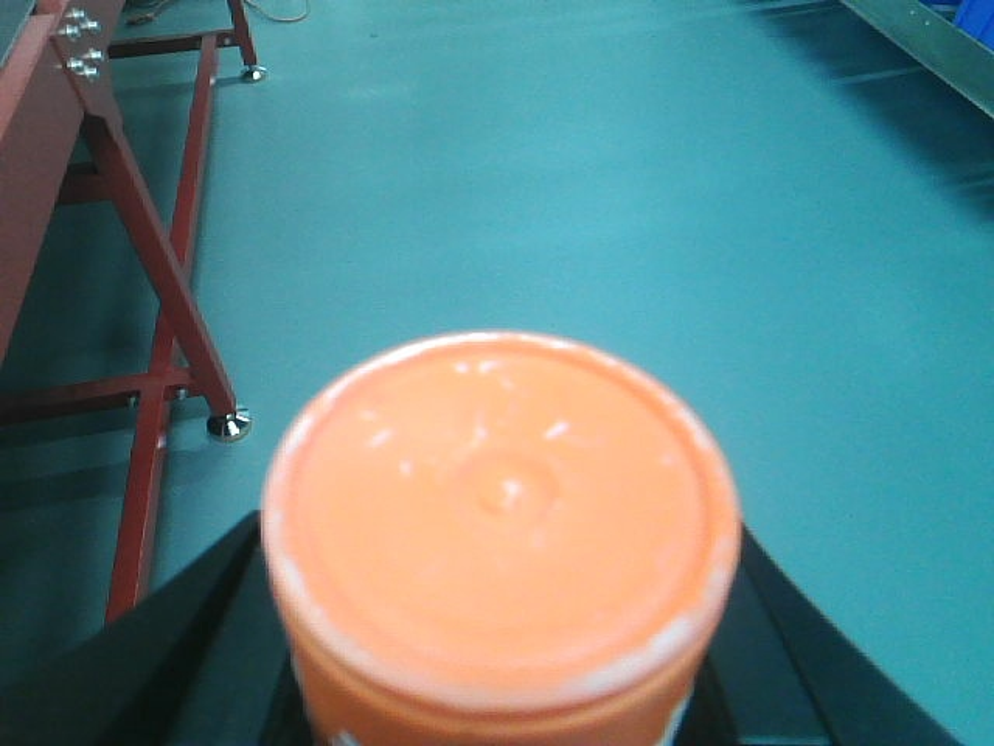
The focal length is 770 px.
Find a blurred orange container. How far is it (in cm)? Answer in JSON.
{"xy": [500, 530], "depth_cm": 8.5}
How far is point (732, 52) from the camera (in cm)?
244.1
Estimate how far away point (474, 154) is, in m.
2.054
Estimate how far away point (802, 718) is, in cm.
7.8
